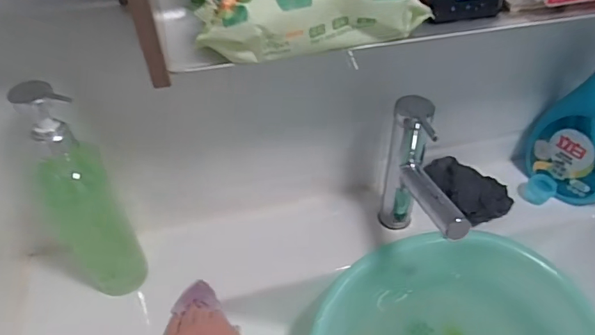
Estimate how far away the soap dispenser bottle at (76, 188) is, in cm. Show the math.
Edge pixels: (25, 81), (123, 295)
Actual size ~ 26.1 cm
Size in pixels = sqrt((123 - 25)**2 + (295 - 81)**2) = 235 px
Focal length ~ 470 px
Depth = focal length * actual size / size in pixels = 470 * 26.1 / 235 = 52.2 cm
